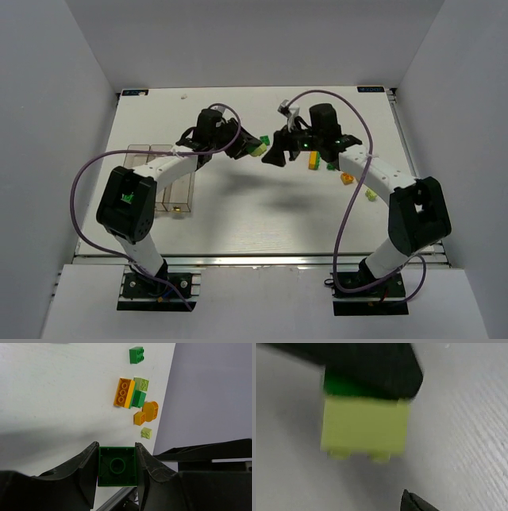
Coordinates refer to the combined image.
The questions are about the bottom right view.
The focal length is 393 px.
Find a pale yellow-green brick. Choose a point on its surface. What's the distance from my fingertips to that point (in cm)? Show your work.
Where the fingertips would meet: pixel (310, 501), depth ≈ 14.9 cm
Pale yellow-green brick: pixel (365, 425), depth ≈ 14.9 cm
Ahead = object depth - fingertip depth = 14.9 - 14.9 = 0.0 cm
Right of the fingertips ≈ 2.1 cm
Down from the fingertips ≈ -2.9 cm
Total distance = √(ahead² + right² + down²) = √(0.0² + 2.1² + (-2.9)²) = 3.6 cm
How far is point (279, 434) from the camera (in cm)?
35.7
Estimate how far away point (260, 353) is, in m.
0.385
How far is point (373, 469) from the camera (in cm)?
31.7
